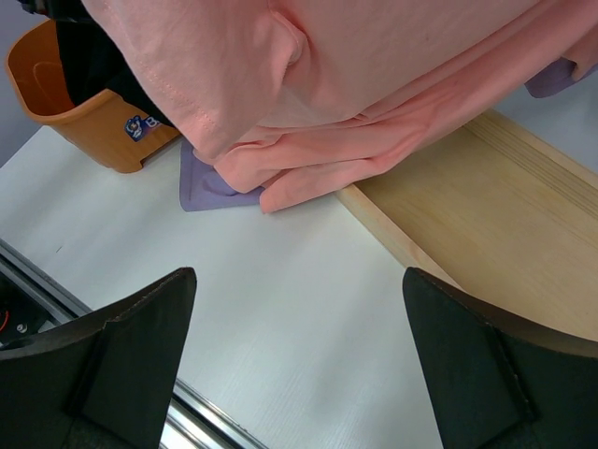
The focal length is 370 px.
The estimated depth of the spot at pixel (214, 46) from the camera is 22.5cm.
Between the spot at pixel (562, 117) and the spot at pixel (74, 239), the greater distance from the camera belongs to the spot at pixel (74, 239).
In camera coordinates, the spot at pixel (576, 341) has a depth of 7.6cm.
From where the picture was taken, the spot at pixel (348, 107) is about 34.6cm away.
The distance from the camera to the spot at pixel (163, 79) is 23.9cm.
